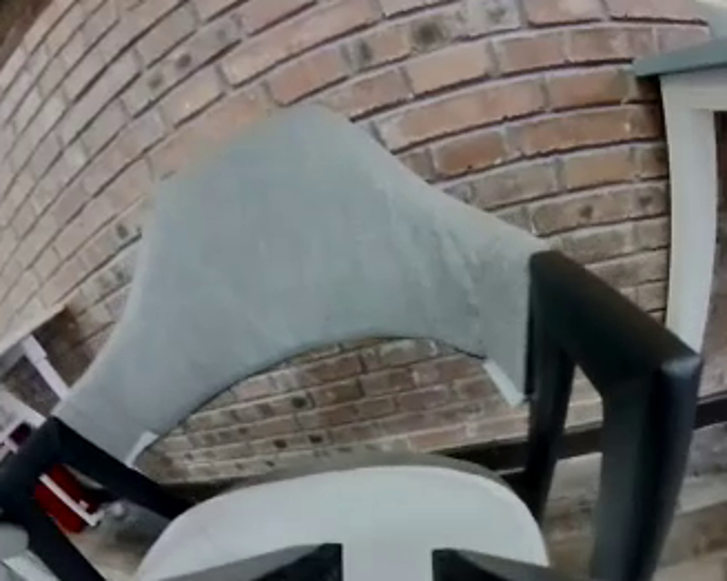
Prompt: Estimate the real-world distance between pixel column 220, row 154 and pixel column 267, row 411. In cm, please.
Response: roughly 56 centimetres

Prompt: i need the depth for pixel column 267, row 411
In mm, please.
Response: Roughly 727 millimetres.

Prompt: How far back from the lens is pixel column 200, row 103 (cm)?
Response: Approximately 50 centimetres.

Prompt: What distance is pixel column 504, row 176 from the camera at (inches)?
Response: Looks like 19 inches.

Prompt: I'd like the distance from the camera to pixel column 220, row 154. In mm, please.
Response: Its depth is about 371 millimetres.

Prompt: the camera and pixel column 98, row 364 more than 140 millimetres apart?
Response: yes

